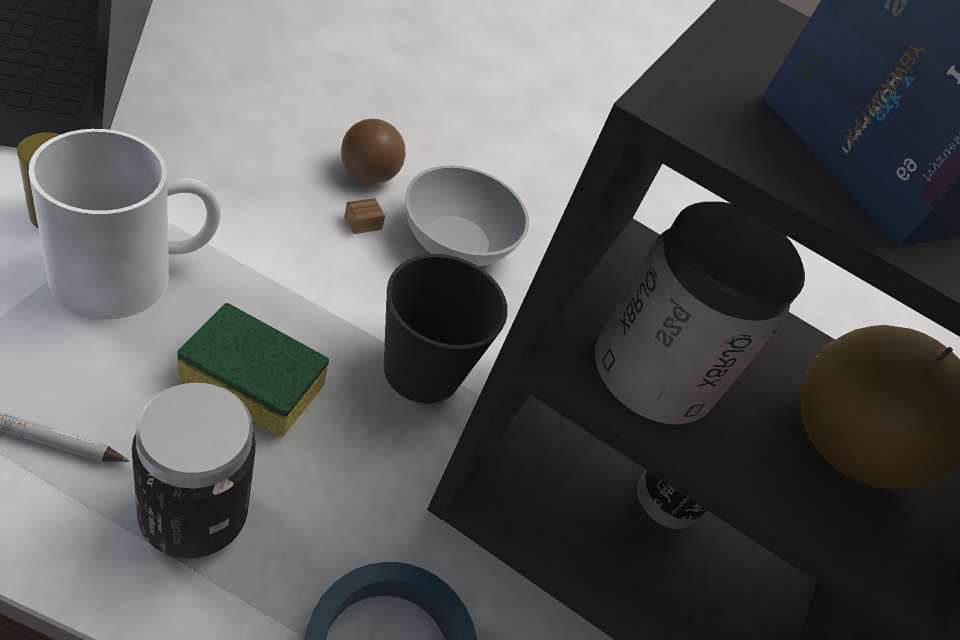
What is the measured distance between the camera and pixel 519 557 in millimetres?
548

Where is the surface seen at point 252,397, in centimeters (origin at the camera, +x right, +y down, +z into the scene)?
(-14.9, 5.1, 55.1)

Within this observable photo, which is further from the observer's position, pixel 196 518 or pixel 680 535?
pixel 680 535

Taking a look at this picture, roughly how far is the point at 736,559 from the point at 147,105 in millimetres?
614

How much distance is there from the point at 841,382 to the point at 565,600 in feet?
0.767

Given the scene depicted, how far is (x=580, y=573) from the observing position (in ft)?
1.810

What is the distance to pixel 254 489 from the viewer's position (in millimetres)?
542

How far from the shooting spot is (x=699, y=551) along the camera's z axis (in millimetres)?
587

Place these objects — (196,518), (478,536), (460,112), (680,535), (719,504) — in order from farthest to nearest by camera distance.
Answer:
(460,112) → (680,535) → (478,536) → (196,518) → (719,504)

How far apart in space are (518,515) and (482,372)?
0.128 metres

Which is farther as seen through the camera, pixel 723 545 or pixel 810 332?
pixel 723 545

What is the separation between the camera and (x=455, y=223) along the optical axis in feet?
2.453

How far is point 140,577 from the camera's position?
0.490 metres

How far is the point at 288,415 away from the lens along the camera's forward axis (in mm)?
555

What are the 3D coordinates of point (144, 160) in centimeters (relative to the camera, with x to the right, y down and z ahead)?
(-23.0, -10.9, 57.7)

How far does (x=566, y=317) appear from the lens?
0.470 metres

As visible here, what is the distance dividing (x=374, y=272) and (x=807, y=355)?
1.128ft
